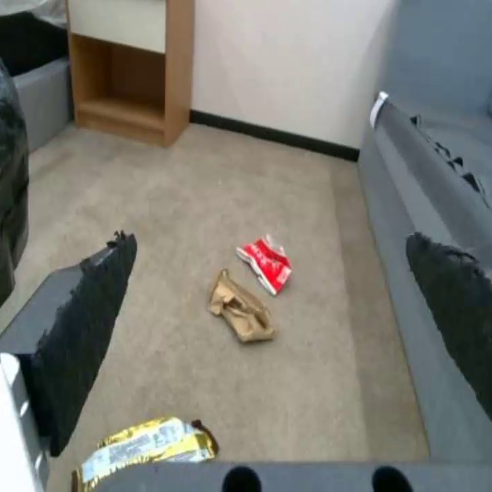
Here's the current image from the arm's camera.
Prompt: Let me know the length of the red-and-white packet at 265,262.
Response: 145 millimetres

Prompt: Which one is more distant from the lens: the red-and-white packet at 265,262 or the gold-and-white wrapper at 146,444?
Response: the red-and-white packet

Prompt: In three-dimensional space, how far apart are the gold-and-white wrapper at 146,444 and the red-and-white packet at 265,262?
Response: 460 millimetres

